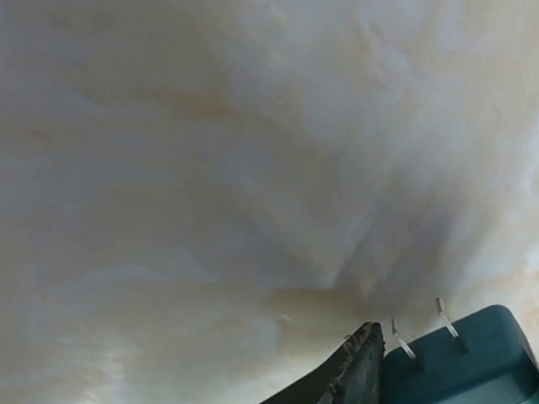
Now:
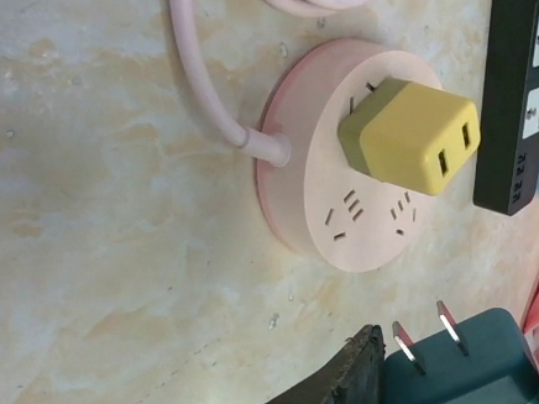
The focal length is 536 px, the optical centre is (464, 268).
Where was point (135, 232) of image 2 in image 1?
hidden
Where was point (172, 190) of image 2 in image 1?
hidden
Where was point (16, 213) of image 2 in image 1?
hidden
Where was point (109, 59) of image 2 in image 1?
out of view
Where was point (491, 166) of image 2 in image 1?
out of view
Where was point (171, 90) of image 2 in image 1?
out of view
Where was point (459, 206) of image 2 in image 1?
out of view
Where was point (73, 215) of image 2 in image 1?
hidden
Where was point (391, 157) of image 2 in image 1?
out of view
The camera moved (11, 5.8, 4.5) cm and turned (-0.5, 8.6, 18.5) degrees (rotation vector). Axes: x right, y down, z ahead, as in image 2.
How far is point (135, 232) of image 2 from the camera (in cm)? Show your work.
Same point in image 1: hidden, so can't triangulate
Depth by eye ≈ 19.1 cm
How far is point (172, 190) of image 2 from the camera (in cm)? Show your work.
Same point in image 1: hidden, so can't triangulate
Depth by eye ≈ 19.8 cm
